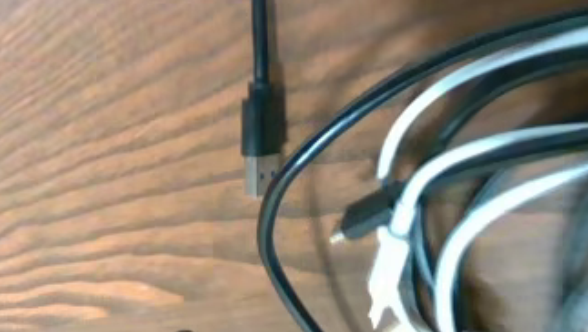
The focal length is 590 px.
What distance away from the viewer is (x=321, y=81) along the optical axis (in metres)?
0.172

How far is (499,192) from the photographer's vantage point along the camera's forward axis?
147 millimetres

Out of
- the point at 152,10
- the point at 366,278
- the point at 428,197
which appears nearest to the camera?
the point at 428,197

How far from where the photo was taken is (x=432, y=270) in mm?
163

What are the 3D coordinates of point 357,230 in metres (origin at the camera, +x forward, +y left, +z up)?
(0.174, -0.019, -0.019)

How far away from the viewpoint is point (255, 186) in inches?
7.63

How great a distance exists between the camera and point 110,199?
257 mm

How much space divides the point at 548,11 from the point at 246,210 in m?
0.118

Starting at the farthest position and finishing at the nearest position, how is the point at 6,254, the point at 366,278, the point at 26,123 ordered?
the point at 6,254 > the point at 26,123 > the point at 366,278

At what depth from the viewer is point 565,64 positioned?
0.422 feet

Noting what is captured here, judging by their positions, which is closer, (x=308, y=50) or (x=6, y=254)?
(x=308, y=50)

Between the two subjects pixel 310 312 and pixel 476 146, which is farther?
pixel 310 312

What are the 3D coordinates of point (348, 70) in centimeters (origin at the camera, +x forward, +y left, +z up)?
(16.5, -1.6, 2.7)

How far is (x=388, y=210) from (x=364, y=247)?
0.81 inches

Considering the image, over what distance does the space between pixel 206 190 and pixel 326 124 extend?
6.4 cm

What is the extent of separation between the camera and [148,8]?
0.210m

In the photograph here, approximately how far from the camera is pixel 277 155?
0.621ft

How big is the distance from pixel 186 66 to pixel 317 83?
55 millimetres

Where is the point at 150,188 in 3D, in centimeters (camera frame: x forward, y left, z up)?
(23.7, 5.6, -0.9)

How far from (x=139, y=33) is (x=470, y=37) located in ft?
0.412

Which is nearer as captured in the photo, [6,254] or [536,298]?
[536,298]

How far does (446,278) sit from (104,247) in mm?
168

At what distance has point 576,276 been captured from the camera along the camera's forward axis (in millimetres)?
141
